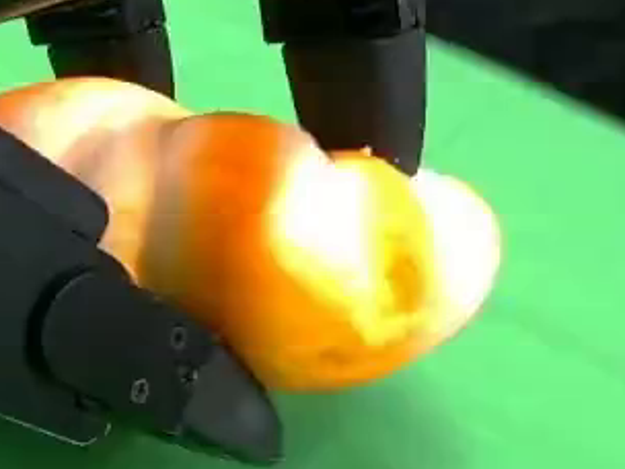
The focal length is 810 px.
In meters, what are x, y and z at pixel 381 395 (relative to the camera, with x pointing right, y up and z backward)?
(0.017, -0.039, -0.204)

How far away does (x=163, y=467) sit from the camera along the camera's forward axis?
16.4 centimetres

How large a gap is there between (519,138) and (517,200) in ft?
0.319

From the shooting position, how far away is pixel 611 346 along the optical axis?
0.851 ft

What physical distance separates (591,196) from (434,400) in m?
0.211

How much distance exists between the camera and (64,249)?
0.094m

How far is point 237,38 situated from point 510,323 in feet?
0.896

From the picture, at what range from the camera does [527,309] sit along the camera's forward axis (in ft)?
0.874

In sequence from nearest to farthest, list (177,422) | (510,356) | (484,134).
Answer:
(177,422)
(510,356)
(484,134)

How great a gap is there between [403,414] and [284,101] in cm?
21.6

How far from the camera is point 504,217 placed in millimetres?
330

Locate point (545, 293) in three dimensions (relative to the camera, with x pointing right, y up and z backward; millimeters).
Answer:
(79, -19, -281)

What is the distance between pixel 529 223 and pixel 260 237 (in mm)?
237

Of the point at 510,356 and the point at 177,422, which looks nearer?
the point at 177,422

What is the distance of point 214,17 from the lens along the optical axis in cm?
49.5

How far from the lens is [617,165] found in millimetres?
444

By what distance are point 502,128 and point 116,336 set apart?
376 mm

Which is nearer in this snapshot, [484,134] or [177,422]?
[177,422]

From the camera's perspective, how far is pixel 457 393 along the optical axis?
0.215 m

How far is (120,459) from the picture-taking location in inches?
6.40

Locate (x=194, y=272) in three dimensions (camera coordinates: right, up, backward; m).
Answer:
(-0.017, -0.005, -0.120)

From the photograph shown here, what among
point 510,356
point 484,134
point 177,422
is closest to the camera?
point 177,422
